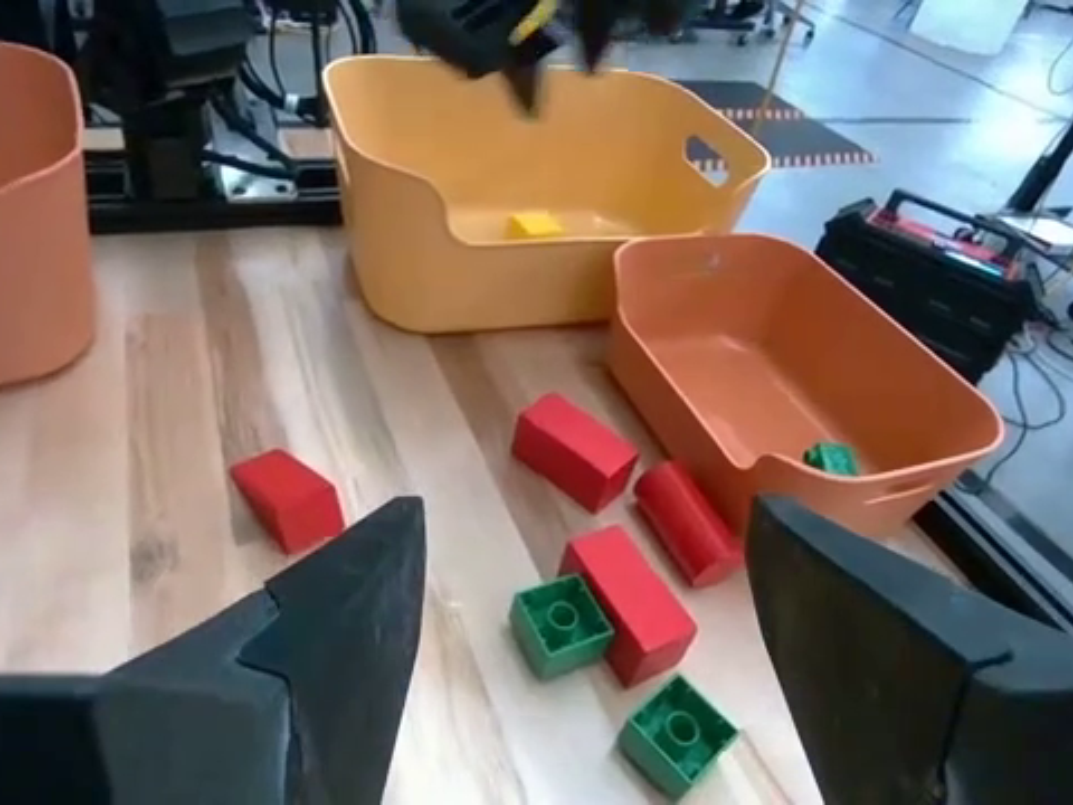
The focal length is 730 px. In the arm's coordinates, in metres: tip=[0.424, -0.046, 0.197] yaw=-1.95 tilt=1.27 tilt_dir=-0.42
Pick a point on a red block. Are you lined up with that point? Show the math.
Red block: at (653, 624)
Going straight down, the gripper lands: below the picture
Error right in the picture ≈ 0.070 m
Error up in the picture ≈ 0.105 m
Picture right, in the arm's axes = (cos(yaw), sin(yaw)) = (cos(-1.95), sin(-1.95)) = (-0.370, -0.929)
Picture up, in the arm's axes = (-sin(yaw), cos(yaw)) = (0.929, -0.370)
Move = error right × picture right + error up × picture up = 0.070 × (-0.370, -0.929) + 0.105 × (0.929, -0.370) = (0.072, -0.104) m
Target = tip + move = (0.424, -0.046) + (0.072, -0.104) = (0.496, -0.150) m
Length of the move = √(0.072² + (-0.104)²) = 0.126 m
Lined up (within 0.02 m)? 0.126 ≥ 0.02, so no
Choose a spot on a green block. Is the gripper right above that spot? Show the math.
Green block: at (559, 622)
Going straight down, the gripper lands: below the picture
Error right in the picture ≈ 0.034 m
Error up in the picture ≈ 0.115 m
Picture right, in the arm's axes = (cos(yaw), sin(yaw)) = (cos(-1.95), sin(-1.95)) = (-0.370, -0.929)
Picture up, in the arm's axes = (-sin(yaw), cos(yaw)) = (0.929, -0.370)
Move = error right × picture right + error up × picture up = 0.034 × (-0.370, -0.929) + 0.115 × (0.929, -0.370) = (0.094, -0.074) m
Target = tip + move = (0.424, -0.046) + (0.094, -0.074) = (0.518, -0.120) m
Length of the move = √(0.094² + (-0.074)²) = 0.120 m
Lined up (within 0.02 m)? 0.120 ≥ 0.02, so no
